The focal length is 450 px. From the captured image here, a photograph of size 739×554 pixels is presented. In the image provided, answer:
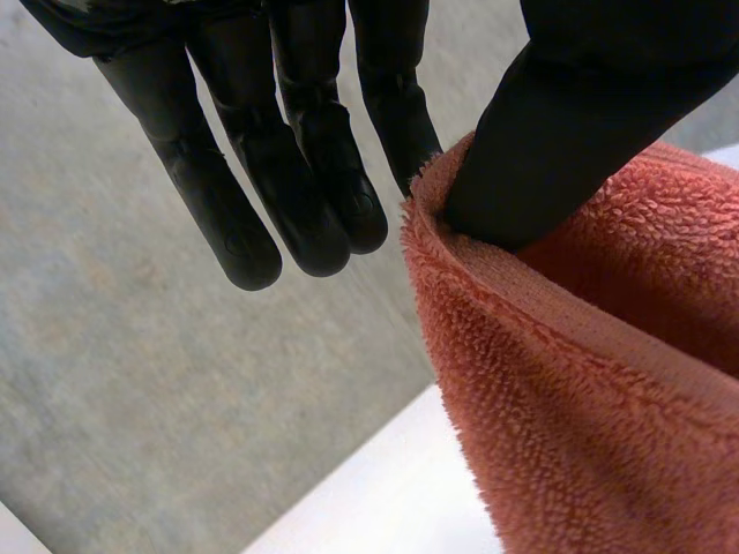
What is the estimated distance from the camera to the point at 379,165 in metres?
0.729

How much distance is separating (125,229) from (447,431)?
1.707ft

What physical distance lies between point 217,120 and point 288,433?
47.9cm

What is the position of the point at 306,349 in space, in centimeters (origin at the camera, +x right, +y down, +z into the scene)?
(-9.8, 10.5, 69.6)

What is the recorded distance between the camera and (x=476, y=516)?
42.5 cm

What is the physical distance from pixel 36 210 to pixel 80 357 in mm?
206

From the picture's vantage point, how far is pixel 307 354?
27.41 inches

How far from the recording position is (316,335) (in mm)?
700

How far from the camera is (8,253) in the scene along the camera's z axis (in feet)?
1.953

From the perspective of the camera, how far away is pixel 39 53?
60.7cm

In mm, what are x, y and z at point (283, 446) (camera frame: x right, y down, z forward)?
(-132, 251, 686)

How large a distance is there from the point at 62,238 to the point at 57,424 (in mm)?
252

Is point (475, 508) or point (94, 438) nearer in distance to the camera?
point (475, 508)

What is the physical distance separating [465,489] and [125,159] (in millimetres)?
611

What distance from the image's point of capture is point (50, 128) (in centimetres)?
60.9

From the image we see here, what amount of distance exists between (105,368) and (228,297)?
19.0 cm

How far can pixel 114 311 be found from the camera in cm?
62.8

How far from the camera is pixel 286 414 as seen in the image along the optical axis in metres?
0.688

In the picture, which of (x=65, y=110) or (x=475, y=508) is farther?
(x=65, y=110)

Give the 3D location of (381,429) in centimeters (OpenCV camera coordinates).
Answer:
(1.8, 23.8, 72.1)
